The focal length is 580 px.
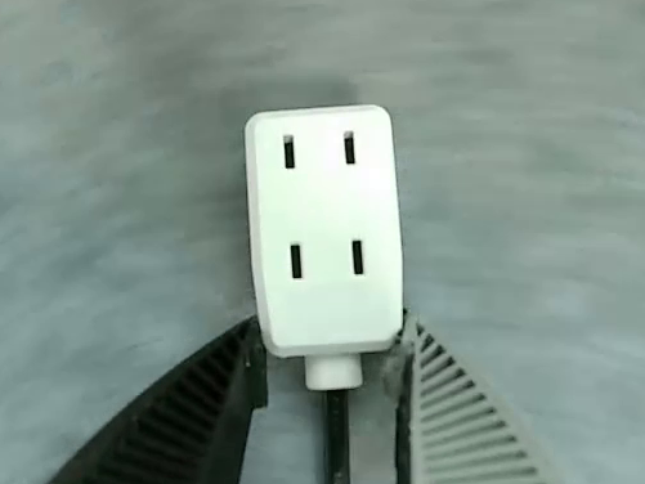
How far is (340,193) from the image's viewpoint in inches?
4.79

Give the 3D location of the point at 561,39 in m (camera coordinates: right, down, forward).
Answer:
(0.065, -0.055, 0.163)

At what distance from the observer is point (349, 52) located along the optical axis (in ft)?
0.55

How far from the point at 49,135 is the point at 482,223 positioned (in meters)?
0.13

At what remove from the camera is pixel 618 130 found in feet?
0.51

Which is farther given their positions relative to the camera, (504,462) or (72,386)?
(72,386)

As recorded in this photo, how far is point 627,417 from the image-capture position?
0.472 ft

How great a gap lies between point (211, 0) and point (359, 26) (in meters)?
0.04

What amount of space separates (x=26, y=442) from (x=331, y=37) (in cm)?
14.1

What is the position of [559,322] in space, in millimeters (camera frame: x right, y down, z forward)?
(60, 20, 150)

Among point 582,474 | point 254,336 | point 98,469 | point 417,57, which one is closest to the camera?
point 98,469

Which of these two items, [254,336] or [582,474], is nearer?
[254,336]

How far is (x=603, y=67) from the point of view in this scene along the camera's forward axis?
0.525 feet

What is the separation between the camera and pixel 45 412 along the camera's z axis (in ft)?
0.51

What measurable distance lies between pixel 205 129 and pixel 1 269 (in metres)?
0.07

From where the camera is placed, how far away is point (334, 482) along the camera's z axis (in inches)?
5.71

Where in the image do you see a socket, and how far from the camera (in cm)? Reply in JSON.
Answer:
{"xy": [323, 232], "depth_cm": 12.1}

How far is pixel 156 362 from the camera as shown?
0.510 feet
